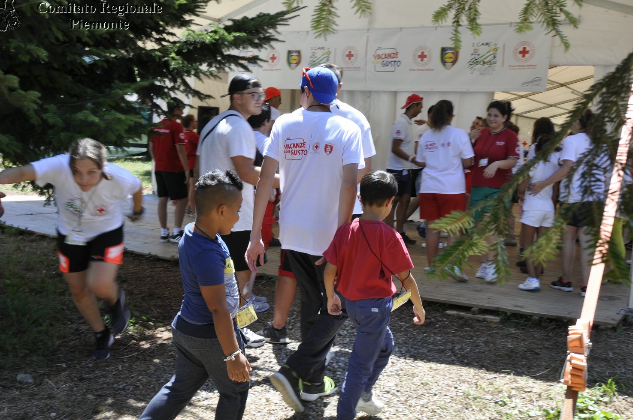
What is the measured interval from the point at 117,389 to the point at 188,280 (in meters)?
1.70

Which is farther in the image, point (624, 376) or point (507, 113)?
point (507, 113)

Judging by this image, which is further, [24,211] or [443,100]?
[24,211]

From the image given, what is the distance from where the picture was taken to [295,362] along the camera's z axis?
3.34 metres

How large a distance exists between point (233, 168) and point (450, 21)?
231 inches

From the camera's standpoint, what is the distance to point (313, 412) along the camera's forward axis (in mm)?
3489

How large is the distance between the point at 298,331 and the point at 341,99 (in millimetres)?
5536

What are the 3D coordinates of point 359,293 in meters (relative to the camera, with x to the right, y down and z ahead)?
(0.24, 0.47, 3.01)

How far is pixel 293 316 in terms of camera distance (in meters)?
5.30

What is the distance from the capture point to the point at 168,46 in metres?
4.96

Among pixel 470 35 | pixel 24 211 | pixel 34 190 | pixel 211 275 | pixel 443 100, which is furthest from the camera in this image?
pixel 24 211

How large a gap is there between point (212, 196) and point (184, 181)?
17.6 feet

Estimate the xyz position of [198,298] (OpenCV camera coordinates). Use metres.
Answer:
(-0.58, 0.43, 2.64)

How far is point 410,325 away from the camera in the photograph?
5.13 m

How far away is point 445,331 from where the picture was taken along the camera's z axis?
495 centimetres

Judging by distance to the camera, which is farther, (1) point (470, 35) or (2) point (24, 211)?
(2) point (24, 211)

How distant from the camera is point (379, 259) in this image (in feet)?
9.79

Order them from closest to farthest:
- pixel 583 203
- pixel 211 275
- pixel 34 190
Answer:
pixel 583 203 < pixel 211 275 < pixel 34 190

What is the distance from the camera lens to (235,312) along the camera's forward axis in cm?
284

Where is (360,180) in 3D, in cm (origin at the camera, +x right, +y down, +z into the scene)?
(31, -21, 382)

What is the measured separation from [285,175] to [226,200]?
3.39 ft

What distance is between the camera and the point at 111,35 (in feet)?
15.1

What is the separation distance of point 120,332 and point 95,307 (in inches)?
21.7
